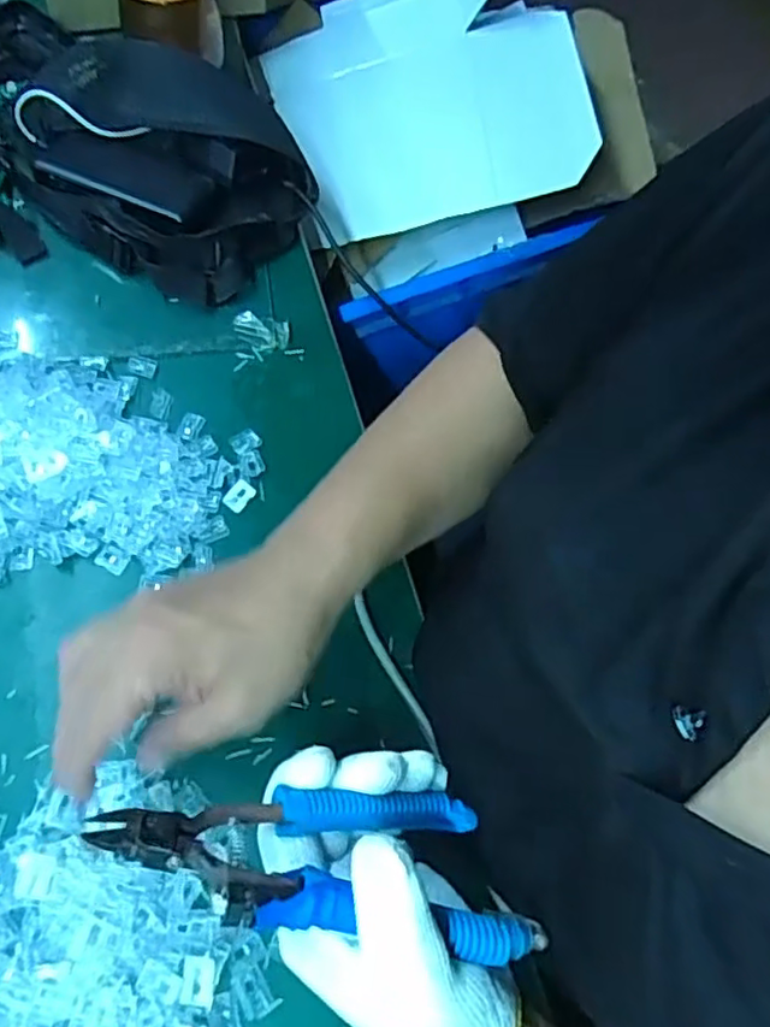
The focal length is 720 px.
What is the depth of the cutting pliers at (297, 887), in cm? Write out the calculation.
Edges: (100, 849), (512, 914)
Physical span across the view ≈ 18.1 cm
Span in pixels = √((512 - 100)² + (914 - 849)²) = 417 px
Distance = focal length · physical span / span in pixels = 720 · 18.1 / 417 = 31.3 cm
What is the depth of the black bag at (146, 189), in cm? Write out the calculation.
Edges: (35, 76), (290, 249)
Physical span across the view ≈ 27.1 cm
Span in pixels = √((290 - 35)² + (249 - 76)²) = 308 px
Distance = focal length · physical span / span in pixels = 720 · 27.1 / 308 = 63.4 cm
